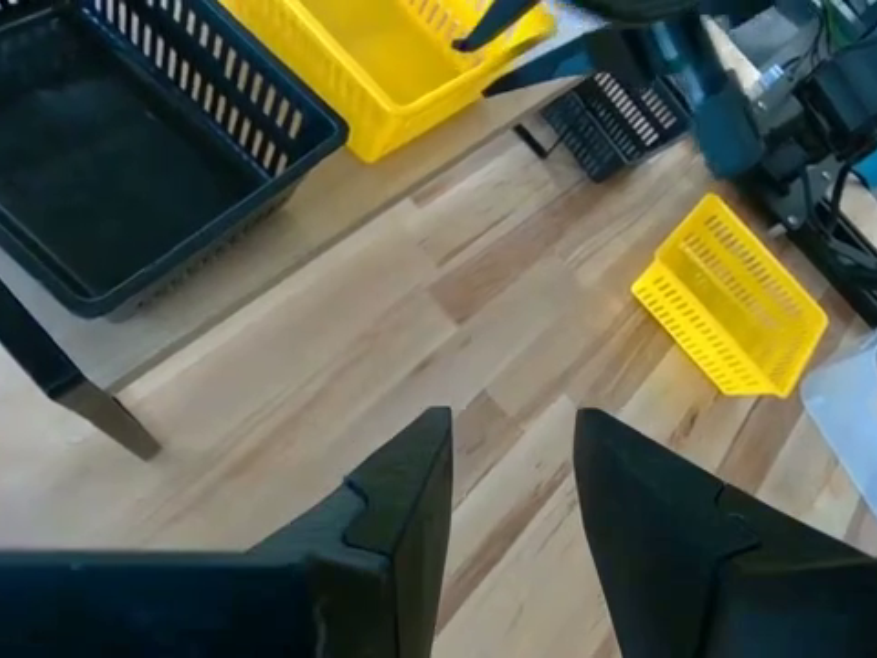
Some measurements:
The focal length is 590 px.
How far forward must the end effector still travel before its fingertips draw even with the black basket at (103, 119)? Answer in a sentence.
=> In the gripper's forward direction, the gap from the tips to the black basket at (103, 119) measures 16.4 centimetres.
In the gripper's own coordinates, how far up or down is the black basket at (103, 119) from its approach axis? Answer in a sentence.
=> The gripper's vertical error to the black basket at (103, 119), expressed in its own frame, is 5.6 centimetres up.
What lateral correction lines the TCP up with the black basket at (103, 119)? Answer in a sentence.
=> The left-right offset of the black basket at (103, 119) with respect to the end effector is 16.4 centimetres left.
